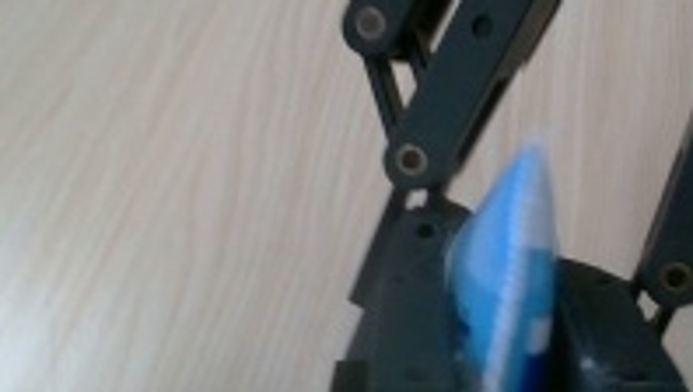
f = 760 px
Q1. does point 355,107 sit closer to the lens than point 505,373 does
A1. No

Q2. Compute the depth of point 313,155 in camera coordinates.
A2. 37.6 centimetres

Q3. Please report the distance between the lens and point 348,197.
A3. 35.3 centimetres

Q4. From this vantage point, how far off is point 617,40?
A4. 36.9 centimetres

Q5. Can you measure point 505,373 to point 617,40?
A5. 33.0 centimetres

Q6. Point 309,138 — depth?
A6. 38.4 centimetres

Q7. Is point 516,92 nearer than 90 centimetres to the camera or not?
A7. Yes

